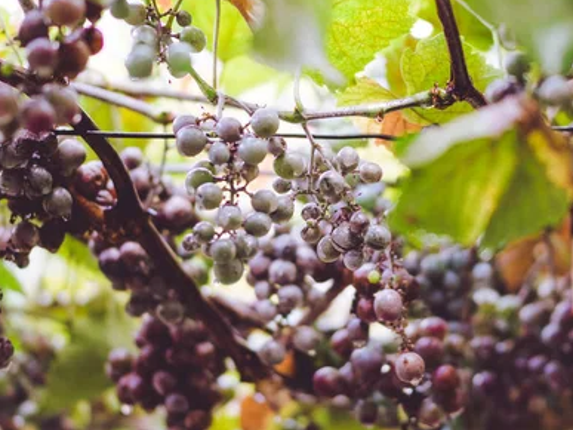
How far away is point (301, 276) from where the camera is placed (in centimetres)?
63

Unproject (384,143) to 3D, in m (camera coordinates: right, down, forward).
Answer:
(0.08, -0.06, 0.61)

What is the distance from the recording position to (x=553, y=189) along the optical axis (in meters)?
0.34

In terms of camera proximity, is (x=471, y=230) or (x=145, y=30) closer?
(x=471, y=230)

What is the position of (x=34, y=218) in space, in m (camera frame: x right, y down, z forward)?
(-0.17, 0.00, 0.52)

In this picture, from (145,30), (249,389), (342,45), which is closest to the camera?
(145,30)

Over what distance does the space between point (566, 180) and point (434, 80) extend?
0.21m

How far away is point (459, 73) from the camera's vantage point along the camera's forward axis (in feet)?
1.40

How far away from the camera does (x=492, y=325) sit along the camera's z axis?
79 centimetres

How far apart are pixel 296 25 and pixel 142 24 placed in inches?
7.2

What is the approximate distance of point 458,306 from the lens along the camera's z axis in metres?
0.77

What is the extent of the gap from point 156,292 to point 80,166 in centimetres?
12

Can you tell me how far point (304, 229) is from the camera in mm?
472

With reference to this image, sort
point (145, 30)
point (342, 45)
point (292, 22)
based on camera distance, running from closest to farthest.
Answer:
point (292, 22) → point (145, 30) → point (342, 45)

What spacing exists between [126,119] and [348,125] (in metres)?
0.25

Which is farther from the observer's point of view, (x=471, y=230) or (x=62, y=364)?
(x=62, y=364)

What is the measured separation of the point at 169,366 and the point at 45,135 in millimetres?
296

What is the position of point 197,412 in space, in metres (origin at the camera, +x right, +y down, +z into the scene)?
(-0.08, 0.17, 0.67)

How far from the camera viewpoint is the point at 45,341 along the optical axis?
947 millimetres

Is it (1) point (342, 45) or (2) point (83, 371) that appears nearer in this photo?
(1) point (342, 45)

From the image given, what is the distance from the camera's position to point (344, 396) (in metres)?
0.67

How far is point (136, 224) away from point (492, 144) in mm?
307

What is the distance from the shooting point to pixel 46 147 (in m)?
0.46
